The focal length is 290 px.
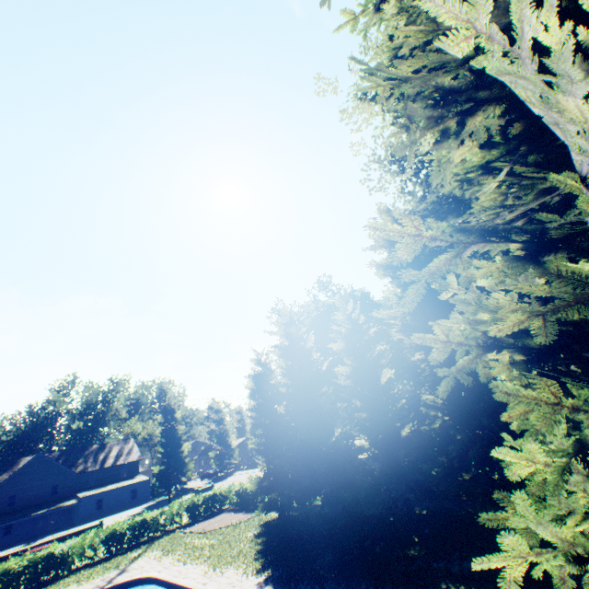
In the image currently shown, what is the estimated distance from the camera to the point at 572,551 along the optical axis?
319 cm

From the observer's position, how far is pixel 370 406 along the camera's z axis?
17.0 metres

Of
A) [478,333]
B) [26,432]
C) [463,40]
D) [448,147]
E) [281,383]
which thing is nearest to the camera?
[463,40]

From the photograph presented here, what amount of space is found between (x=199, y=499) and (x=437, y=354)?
1204 inches

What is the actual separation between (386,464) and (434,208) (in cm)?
1702

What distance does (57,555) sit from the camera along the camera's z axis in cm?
2006

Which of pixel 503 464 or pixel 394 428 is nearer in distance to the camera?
pixel 503 464

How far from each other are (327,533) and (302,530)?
2161 millimetres

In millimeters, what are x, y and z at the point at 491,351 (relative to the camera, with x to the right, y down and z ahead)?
(3681, 1056, 5492)

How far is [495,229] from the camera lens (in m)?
4.01

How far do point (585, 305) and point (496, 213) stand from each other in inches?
173

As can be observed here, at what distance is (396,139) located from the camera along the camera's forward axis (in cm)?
1123

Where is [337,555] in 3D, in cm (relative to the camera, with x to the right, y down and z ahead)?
(188, 1149, 1297)

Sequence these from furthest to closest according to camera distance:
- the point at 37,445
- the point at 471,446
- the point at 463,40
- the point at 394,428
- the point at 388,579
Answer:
the point at 37,445 > the point at 394,428 > the point at 471,446 > the point at 388,579 > the point at 463,40

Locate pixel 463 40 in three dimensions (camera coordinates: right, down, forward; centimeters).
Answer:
(146, -220, 255)

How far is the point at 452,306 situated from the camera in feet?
49.4

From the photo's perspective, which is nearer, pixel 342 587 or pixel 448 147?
pixel 448 147

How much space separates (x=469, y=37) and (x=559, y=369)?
510 centimetres

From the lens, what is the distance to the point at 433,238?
13.6ft

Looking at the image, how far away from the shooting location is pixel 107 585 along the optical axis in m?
16.0

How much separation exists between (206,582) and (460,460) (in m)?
12.7

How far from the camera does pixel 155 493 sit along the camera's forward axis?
55500 mm

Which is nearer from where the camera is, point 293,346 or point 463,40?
point 463,40
